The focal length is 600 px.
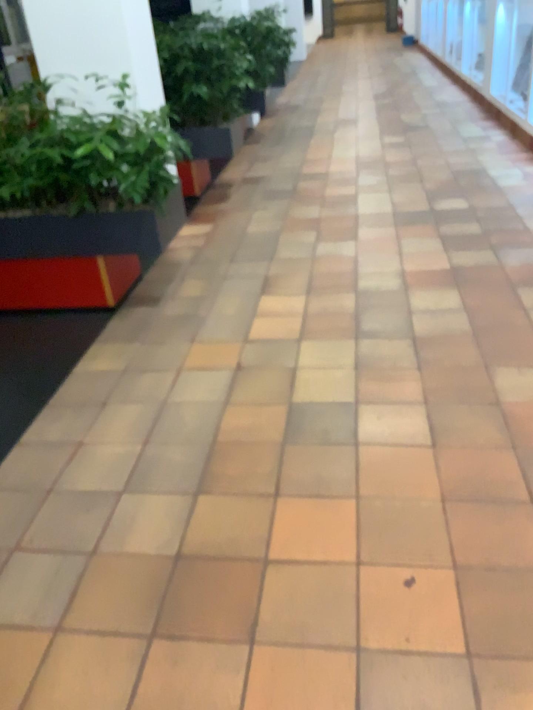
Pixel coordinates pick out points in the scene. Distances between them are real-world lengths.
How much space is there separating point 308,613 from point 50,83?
3.21 m

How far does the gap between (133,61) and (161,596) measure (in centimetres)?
304

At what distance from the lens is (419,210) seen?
413cm

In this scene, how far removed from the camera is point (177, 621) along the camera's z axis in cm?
152

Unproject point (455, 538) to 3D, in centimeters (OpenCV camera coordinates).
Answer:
(53, 53, 166)

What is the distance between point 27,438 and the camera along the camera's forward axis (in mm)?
2277

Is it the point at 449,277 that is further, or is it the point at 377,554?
the point at 449,277

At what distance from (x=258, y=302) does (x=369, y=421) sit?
1160 mm

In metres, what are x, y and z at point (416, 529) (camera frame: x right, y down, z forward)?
(0.43, 0.52, 1.70)

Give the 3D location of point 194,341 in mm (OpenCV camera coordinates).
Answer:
(-332, -29, 2809)

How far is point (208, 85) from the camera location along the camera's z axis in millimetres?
4461

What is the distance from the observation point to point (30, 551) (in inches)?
69.7

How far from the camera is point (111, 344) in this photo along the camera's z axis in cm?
286

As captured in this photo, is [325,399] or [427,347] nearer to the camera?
[325,399]

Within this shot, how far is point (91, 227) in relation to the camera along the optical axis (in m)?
2.89

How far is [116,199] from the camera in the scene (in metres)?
2.76

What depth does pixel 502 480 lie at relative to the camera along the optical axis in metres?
1.84

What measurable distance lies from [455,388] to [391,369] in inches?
10.8

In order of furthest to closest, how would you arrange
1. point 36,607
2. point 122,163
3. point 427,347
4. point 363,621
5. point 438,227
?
1. point 438,227
2. point 122,163
3. point 427,347
4. point 36,607
5. point 363,621

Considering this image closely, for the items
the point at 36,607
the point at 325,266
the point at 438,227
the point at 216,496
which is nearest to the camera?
the point at 36,607

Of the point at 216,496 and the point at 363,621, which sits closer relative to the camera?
the point at 363,621

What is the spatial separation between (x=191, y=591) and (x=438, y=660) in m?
0.64

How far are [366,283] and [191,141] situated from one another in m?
2.16
